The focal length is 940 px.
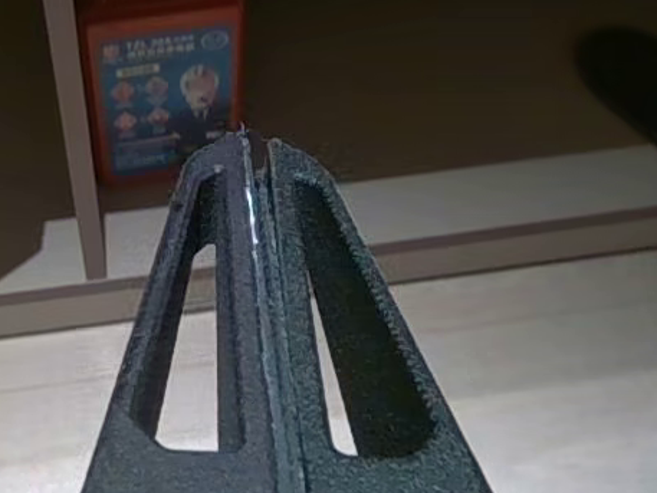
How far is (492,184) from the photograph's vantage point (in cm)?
91.7

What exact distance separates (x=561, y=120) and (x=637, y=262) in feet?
0.517

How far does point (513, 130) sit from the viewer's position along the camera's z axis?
96.2cm

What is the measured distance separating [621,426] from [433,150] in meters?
0.298

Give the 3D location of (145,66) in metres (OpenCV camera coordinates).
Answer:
(-0.153, -0.150, 0.765)

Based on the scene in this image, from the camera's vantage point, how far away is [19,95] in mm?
913

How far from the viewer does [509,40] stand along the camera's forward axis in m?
1.035

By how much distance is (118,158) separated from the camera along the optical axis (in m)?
0.834

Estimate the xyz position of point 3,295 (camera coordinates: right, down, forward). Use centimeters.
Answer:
(-28.3, 4.3, 78.6)

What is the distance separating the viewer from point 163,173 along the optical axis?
859 millimetres

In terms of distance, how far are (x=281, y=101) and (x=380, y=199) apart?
0.150 meters

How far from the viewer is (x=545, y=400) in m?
0.876

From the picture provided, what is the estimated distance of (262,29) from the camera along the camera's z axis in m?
1.007

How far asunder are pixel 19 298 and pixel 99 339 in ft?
0.301

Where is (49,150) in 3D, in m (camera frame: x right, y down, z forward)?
(-0.272, -0.094, 0.880)

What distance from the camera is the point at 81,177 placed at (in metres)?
0.697
